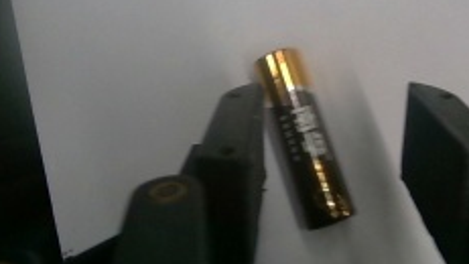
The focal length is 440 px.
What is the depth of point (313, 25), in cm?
13.7
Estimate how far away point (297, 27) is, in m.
0.137
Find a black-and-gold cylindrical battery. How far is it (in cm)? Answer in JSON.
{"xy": [307, 147], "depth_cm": 12.0}
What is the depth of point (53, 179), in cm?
13.0
